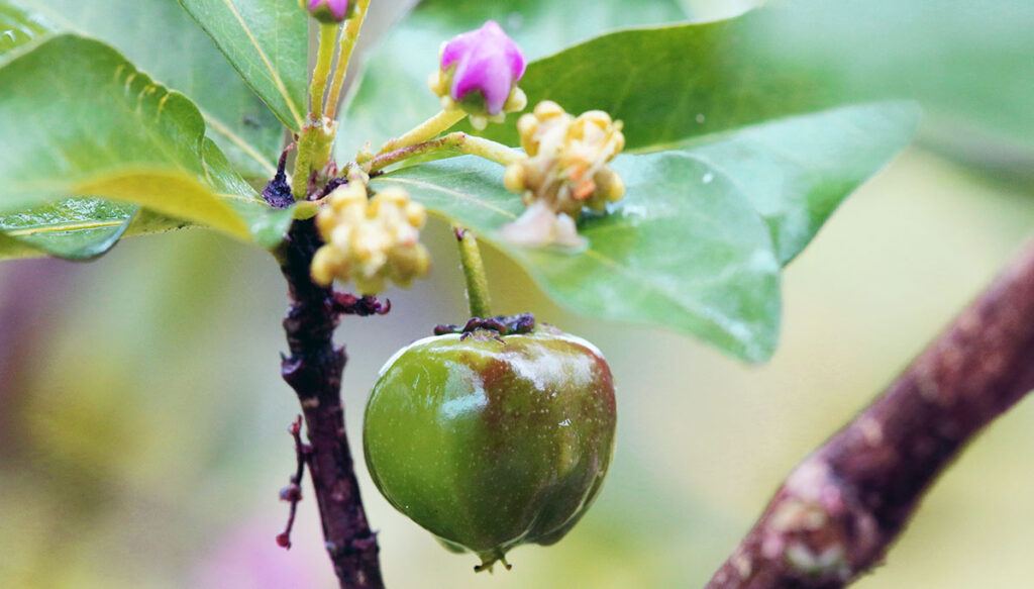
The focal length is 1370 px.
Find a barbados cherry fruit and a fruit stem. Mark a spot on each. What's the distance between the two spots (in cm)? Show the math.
Barbados cherry fruit: at (493, 436), depth: about 10.7 cm
Fruit stem: at (448, 145), depth: about 10.3 cm
Gap across the image: about 2.2 cm
Depth gap = 10.7 - 10.3 = 0.4 cm
Distance = sqrt(gap across the image^2 + depth gap^2) = sqrt(2.2^2 + 0.4^2) = 2.2 cm
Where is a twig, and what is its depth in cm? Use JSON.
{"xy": [295, 482], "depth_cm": 12.3}
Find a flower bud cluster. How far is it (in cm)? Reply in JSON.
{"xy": [562, 173], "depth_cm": 9.4}
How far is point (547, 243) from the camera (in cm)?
9.2
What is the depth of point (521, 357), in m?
0.110
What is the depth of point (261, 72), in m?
0.114
